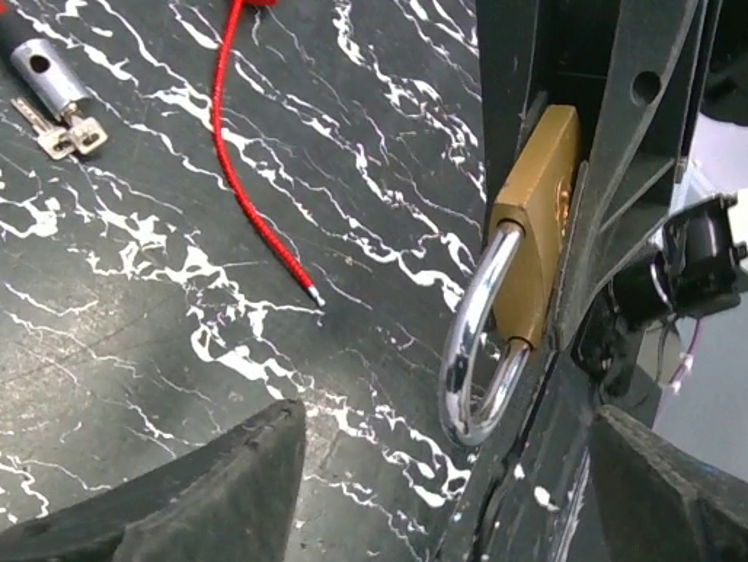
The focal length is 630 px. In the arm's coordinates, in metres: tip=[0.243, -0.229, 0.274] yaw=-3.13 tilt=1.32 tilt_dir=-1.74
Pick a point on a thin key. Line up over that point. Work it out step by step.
Thin key: pixel (56, 144)
Where the gripper would land: (174, 516)
Gap right in the image ≈ -0.101 m
Gap up in the image ≈ 0.202 m
Image right, in the arm's axes = (cos(yaw), sin(yaw)) = (cos(-3.13), sin(-3.13)) = (-1.000, -0.012)
Image up, in the arm's axes = (-sin(yaw), cos(yaw)) = (0.012, -1.000)
Move = gap right × image right + gap up × image up = -0.101 × (-1.000, -0.012) + 0.202 × (0.012, -1.000) = (0.103, -0.201) m
Goal = tip + move = (0.243, -0.229) + (0.103, -0.201) = (0.346, -0.430) m
Length of the move = √(0.103² + (-0.201)²) = 0.226 m
Lined up before the move (within 0.02 m)? 0.226 ≥ 0.02, so no
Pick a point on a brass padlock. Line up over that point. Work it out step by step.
Brass padlock: pixel (518, 265)
Where the gripper would land: (174, 516)
Gap right in the image ≈ 0.025 m
Gap up in the image ≈ 0.048 m
Image right, in the arm's axes = (cos(yaw), sin(yaw)) = (cos(-3.13), sin(-3.13)) = (-1.000, -0.012)
Image up, in the arm's axes = (-sin(yaw), cos(yaw)) = (0.012, -1.000)
Move = gap right × image right + gap up × image up = 0.025 × (-1.000, -0.012) + 0.048 × (0.012, -1.000) = (-0.024, -0.048) m
Goal = tip + move = (0.243, -0.229) + (-0.024, -0.048) = (0.219, -0.277) m
Length of the move = √((-0.024)² + (-0.048)²) = 0.054 m
Lined up before the move (within 0.02 m)? 0.054 ≥ 0.02, so no
